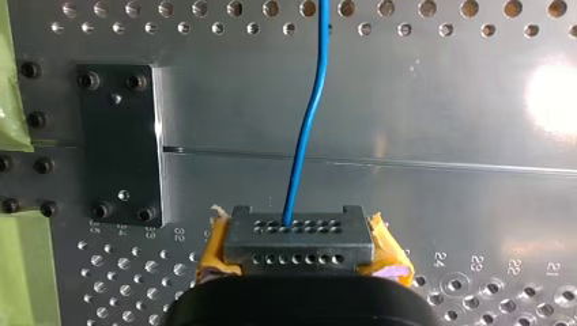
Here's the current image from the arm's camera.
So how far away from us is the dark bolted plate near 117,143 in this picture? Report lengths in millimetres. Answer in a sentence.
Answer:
The dark bolted plate near 117,143 lies at roughly 251 mm from the camera.
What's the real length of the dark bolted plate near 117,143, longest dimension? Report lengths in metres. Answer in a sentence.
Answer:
End to end, the dark bolted plate near 117,143 spans about 0.098 m.
